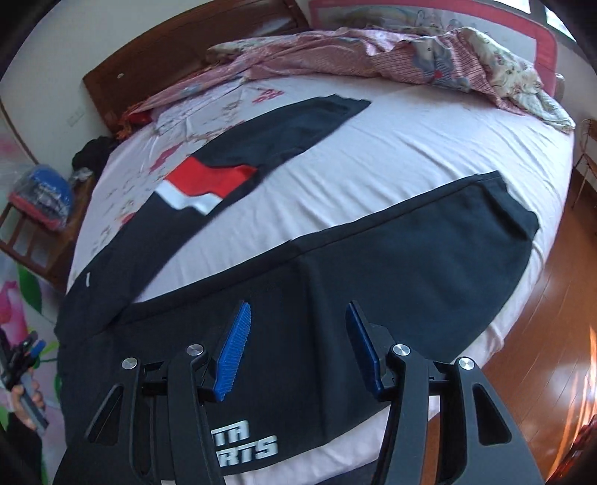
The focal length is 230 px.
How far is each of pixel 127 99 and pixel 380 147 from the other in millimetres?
1806

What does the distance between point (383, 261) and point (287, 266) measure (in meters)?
0.098

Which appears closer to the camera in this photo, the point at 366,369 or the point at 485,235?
the point at 366,369

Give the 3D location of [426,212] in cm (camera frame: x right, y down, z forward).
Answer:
(14.8, -4.4, 23.6)

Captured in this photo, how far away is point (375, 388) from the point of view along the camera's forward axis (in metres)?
0.064

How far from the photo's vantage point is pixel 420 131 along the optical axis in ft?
1.068

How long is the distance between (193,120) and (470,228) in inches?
33.32

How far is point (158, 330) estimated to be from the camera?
23.8 cm

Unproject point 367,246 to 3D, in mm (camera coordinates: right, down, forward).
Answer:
(71, -4, 231)

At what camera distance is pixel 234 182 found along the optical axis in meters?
0.329

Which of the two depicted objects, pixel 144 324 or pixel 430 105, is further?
pixel 430 105

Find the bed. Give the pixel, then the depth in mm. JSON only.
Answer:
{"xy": [392, 149], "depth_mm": 313}

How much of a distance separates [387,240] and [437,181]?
0.422 ft

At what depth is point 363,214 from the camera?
26.1 centimetres

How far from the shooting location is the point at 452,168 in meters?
0.266

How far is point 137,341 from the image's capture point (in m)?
0.235

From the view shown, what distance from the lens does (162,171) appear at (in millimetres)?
479

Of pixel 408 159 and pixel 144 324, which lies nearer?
pixel 144 324
